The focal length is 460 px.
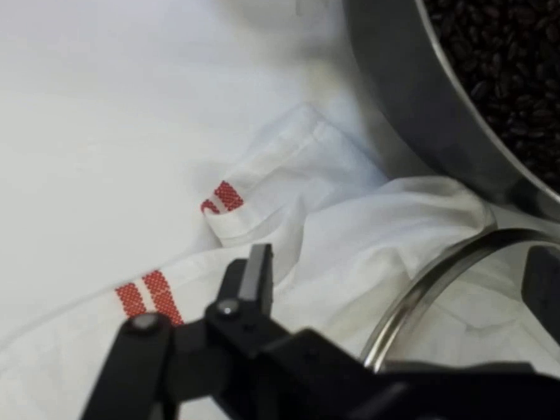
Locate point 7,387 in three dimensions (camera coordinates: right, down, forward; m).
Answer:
(-0.138, 0.091, 0.246)

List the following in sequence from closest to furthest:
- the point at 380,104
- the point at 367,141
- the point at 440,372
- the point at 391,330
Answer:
the point at 440,372 < the point at 391,330 < the point at 380,104 < the point at 367,141

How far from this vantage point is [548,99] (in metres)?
0.241

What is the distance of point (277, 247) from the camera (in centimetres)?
22.9

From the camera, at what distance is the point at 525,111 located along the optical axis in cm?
24.1

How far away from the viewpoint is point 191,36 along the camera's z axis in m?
0.234

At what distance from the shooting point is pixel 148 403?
0.280 feet

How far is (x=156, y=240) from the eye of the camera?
243 millimetres

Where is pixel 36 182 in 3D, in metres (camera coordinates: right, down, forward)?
(-0.120, -0.013, 0.237)

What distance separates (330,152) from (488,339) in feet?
0.440

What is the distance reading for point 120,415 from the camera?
0.083 m

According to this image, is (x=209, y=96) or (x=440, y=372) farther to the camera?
(x=209, y=96)

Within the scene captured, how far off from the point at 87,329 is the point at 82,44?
143 millimetres

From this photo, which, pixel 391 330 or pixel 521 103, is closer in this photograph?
pixel 391 330

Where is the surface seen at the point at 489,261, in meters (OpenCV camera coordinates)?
(0.103, 0.025, 0.221)

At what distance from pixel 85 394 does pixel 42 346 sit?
34mm

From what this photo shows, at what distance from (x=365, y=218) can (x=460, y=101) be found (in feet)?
0.269

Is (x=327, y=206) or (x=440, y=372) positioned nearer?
(x=440, y=372)

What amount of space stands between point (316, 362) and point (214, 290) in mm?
164

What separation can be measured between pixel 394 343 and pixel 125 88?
17.5 centimetres

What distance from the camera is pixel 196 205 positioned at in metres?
0.243

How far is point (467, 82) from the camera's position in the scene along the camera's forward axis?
9.39 inches

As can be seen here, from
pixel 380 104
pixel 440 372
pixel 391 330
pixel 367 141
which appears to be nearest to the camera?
pixel 440 372
